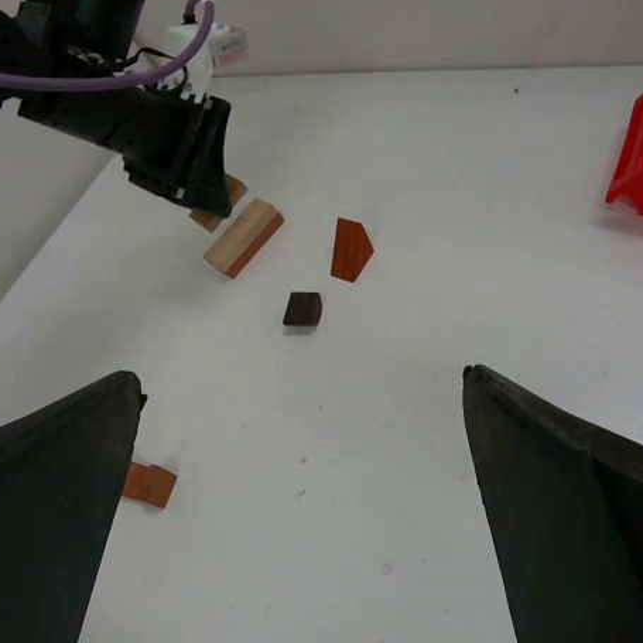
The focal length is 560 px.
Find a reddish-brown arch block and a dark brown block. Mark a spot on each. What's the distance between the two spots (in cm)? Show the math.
Reddish-brown arch block: at (352, 253), depth ≈ 53.6 cm
Dark brown block: at (305, 304), depth ≈ 52.7 cm
Offset across the image ≈ 6.6 cm
Depth offset = 53.6 - 52.7 = 0.9 cm
Distance = √(offset across the image² + depth offset²) = √(6.6² + 0.9²) = 6.7 cm
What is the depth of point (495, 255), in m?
0.500
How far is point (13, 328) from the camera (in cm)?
70.9
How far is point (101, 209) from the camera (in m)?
0.783
